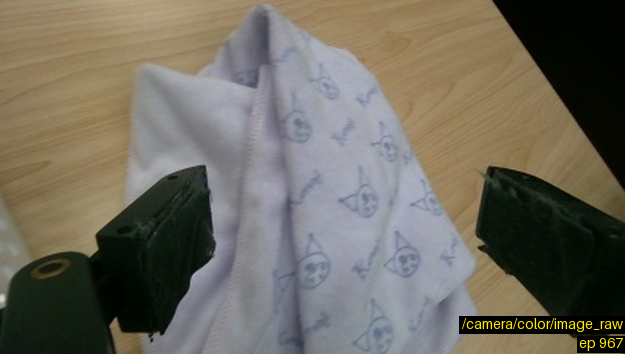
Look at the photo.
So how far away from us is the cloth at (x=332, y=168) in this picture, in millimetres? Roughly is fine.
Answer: 187 millimeters
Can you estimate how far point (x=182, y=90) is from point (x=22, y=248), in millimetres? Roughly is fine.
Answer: 117 millimeters
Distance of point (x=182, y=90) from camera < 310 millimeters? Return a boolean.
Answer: true
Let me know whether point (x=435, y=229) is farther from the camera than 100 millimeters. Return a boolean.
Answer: true
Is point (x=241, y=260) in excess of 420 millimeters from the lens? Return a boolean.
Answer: false
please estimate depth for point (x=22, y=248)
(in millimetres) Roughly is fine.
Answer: 165 millimeters
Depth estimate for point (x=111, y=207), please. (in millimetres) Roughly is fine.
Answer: 198 millimeters
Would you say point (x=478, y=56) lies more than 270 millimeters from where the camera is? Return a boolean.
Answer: true
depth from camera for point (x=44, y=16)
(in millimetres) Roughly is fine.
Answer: 220 millimeters
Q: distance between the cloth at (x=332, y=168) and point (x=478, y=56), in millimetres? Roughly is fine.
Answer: 286 millimeters
